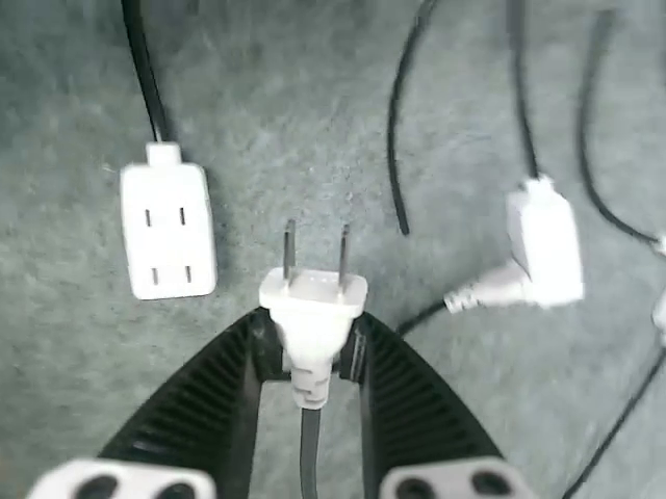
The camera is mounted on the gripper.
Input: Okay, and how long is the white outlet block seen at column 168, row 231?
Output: 0.056m
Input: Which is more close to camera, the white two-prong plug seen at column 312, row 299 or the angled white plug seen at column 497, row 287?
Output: the white two-prong plug
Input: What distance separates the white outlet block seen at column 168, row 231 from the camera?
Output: 0.170m
